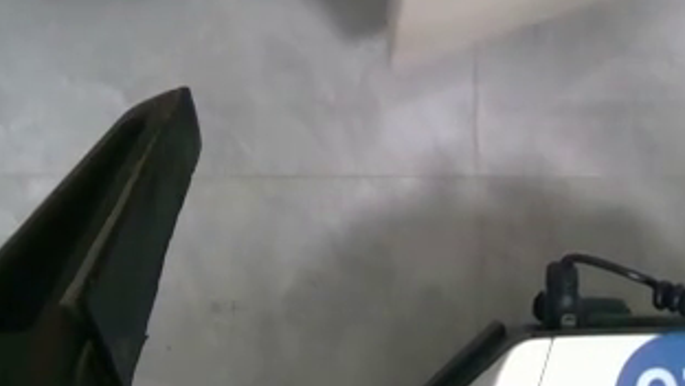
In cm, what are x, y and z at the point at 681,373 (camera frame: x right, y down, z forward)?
(23.7, 12.7, 49.0)

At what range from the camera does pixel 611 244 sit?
0.742 metres

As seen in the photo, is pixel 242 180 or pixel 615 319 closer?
pixel 615 319

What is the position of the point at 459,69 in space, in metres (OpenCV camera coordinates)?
(0.124, -0.133, 0.749)

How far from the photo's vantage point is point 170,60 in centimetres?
75.4

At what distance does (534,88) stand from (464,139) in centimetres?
9.4

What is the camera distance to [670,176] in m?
0.743

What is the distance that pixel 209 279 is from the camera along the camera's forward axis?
2.461 feet

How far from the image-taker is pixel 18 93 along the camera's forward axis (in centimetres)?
75.6

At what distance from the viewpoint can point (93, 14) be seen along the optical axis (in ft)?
2.475

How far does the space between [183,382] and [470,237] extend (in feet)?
1.066

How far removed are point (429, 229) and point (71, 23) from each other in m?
0.426

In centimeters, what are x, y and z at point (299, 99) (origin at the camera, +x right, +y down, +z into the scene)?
(-4.5, -9.9, 75.2)

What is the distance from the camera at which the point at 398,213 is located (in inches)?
29.39

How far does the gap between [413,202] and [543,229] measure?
140mm

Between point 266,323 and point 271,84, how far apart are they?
0.245m

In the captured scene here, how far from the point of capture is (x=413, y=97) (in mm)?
749

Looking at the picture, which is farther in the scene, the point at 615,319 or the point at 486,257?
the point at 486,257

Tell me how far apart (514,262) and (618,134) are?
17.8cm

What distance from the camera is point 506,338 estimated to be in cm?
51.3
